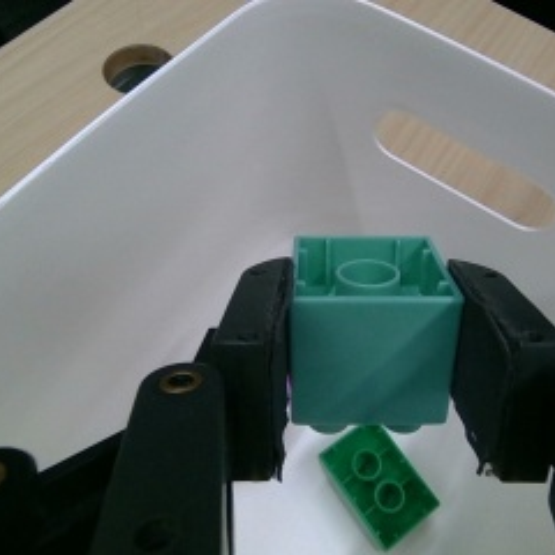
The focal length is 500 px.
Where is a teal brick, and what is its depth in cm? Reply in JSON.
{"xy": [371, 336], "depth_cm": 8.8}
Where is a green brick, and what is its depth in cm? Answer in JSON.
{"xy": [382, 484], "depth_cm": 21.6}
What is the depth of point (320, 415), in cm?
9.4
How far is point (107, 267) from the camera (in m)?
0.18
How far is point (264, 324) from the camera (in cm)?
7.6
